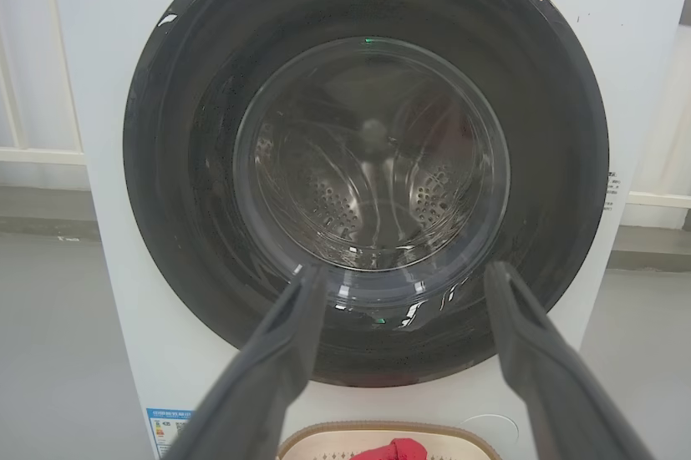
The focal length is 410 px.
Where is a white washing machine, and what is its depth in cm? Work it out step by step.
Position in the image: (366, 83)
Edge pixels: (92, 189), (627, 189)
Span in pixels = 627 - 92 = 535 px
True span ≈ 59.9 cm
Distance from the camera = focal length · true span / span in pixels = 410 · 59.9 / 535 = 45.9 cm
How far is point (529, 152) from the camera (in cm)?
41.3
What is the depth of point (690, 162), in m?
1.466
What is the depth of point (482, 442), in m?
0.524
